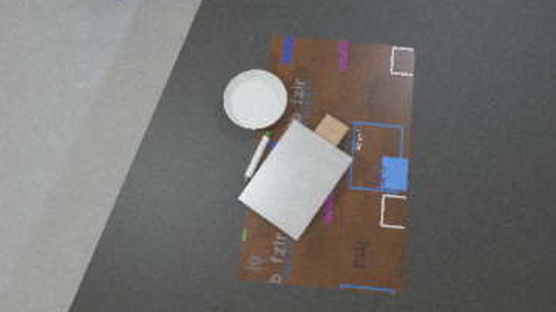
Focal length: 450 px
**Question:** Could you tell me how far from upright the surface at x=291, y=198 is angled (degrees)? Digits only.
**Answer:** 82

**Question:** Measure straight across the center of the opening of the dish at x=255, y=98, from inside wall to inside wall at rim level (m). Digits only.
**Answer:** 0.139

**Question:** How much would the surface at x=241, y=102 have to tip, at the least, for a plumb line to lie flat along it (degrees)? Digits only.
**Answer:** 90

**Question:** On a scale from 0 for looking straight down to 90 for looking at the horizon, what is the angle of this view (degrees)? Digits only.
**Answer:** 17

